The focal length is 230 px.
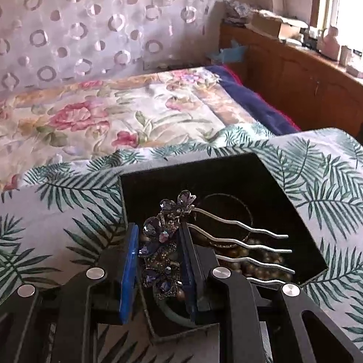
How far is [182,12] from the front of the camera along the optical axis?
1554mm

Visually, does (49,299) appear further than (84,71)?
No

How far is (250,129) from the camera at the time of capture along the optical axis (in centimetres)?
82.5

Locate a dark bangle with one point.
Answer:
(227,213)

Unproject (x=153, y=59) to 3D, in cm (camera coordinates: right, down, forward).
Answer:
(-22.6, -106.6, 179.7)

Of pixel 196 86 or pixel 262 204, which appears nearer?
pixel 262 204

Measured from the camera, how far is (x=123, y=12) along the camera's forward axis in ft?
4.610

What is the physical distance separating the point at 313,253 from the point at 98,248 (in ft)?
0.590

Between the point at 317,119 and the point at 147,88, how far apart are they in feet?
3.503

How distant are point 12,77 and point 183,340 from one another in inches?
81.49

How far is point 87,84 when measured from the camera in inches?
43.05

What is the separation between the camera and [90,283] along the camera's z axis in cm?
7.0

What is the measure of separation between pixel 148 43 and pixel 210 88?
0.990 meters

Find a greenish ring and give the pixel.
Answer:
[176, 312]

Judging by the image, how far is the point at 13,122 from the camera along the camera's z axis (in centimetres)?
79.8

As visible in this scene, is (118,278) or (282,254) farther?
(282,254)

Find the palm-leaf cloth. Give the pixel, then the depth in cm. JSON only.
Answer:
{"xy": [10, 243], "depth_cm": 18.0}

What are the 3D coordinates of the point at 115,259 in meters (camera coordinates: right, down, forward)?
(-0.026, 0.032, 0.086)

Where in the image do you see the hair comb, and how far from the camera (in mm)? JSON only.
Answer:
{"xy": [164, 246], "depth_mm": 119}

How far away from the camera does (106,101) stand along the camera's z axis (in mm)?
976

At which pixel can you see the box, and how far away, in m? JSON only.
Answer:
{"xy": [258, 192], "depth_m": 0.207}

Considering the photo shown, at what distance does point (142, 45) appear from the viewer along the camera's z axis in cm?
167.2
